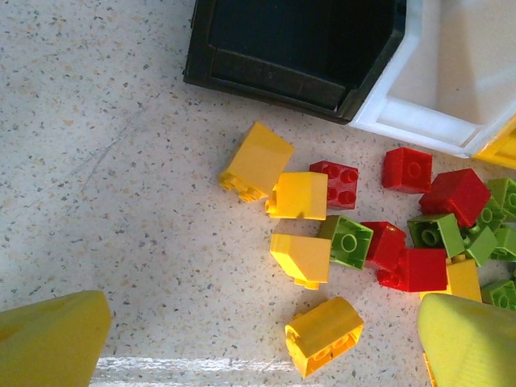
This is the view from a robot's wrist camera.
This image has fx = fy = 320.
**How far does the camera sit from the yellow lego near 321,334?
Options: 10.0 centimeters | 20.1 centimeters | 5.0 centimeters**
20.1 centimeters

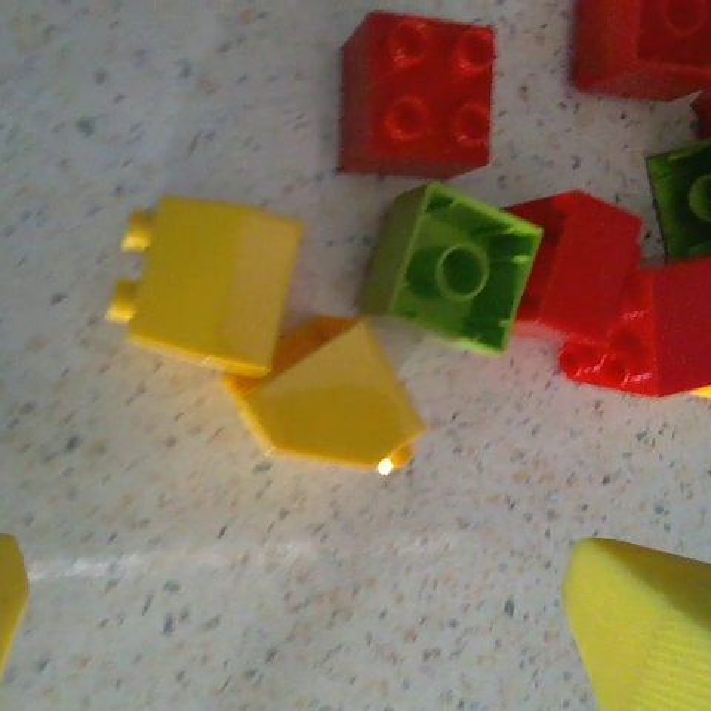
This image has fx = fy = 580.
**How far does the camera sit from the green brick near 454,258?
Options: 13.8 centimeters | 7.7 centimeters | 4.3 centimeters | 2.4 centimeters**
13.8 centimeters

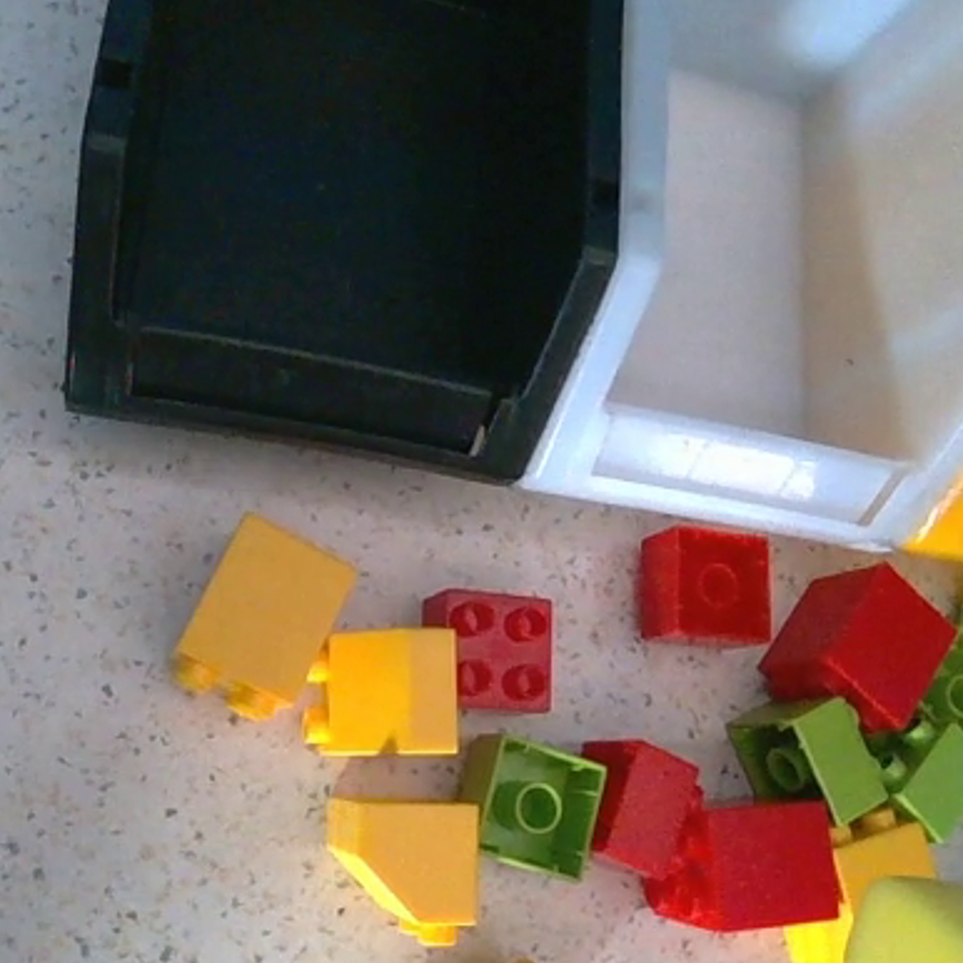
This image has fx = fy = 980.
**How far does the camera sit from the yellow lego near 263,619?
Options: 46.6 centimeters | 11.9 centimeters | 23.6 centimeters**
23.6 centimeters

